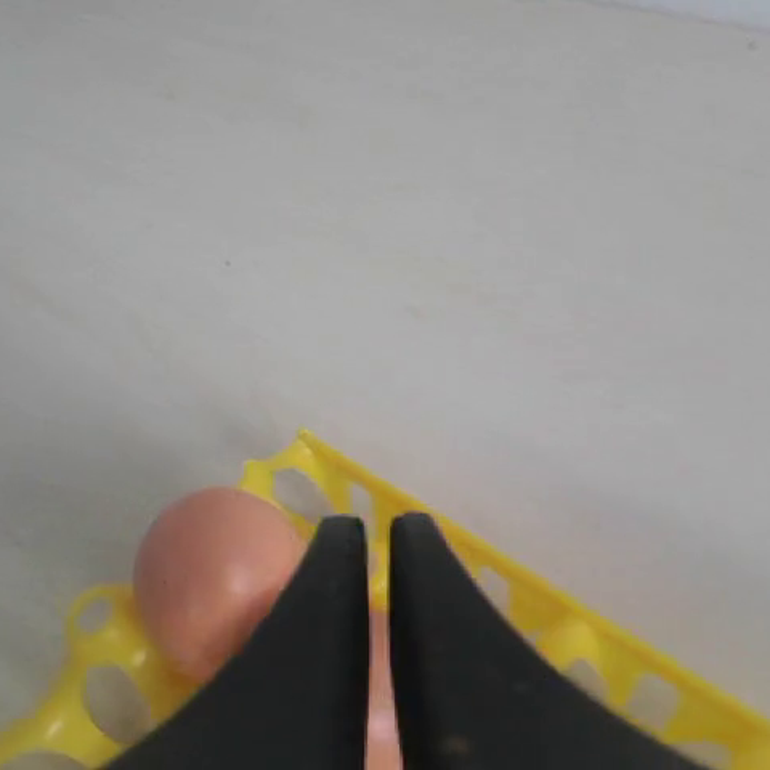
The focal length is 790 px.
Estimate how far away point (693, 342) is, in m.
0.28
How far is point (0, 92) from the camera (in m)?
0.46
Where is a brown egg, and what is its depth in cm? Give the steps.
Location: (217, 557)
Edges: (154, 640), (262, 500)
Apparent size = √((262 − 154)² + (640 − 500)²) = 177 px
Physical size ≈ 4.2 cm
Distance = focal length × physical size ÷ apparent size = 790 × 4.2 ÷ 177 = 18.7 cm
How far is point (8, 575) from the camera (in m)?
0.27
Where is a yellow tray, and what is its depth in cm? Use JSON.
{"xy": [637, 682], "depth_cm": 20.2}
